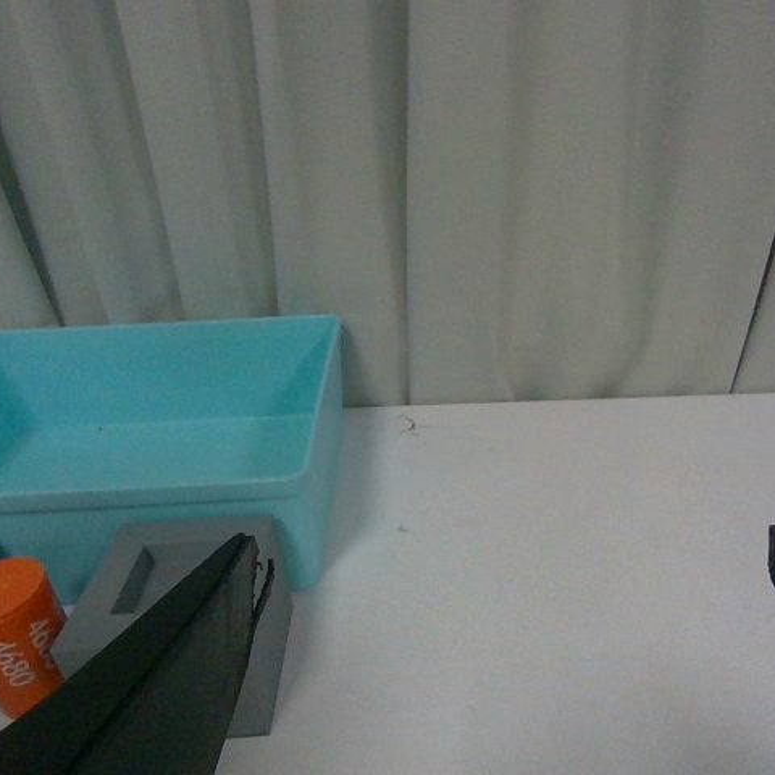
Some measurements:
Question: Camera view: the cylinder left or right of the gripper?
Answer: Left for the cylinder.

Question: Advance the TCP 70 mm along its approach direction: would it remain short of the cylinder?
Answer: yes

